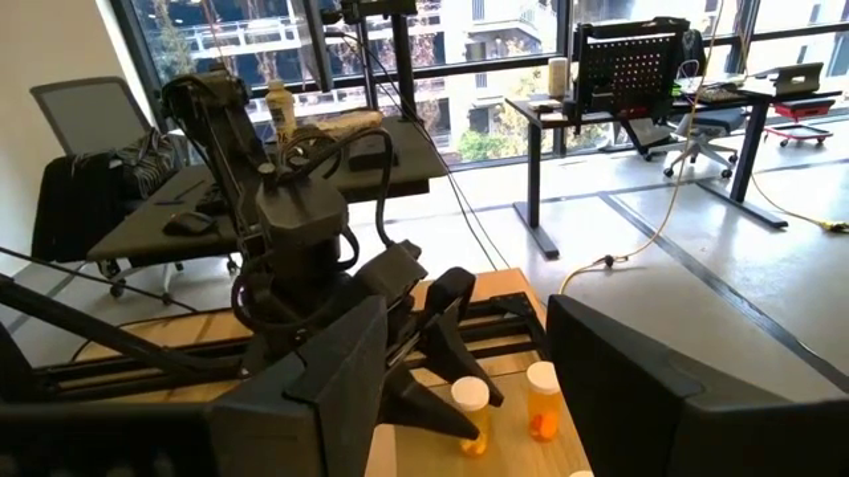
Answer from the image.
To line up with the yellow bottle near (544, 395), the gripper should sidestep right.
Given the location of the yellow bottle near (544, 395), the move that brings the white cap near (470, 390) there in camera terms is 5.5 cm right, 0.6 cm down and 0.5 cm forward.
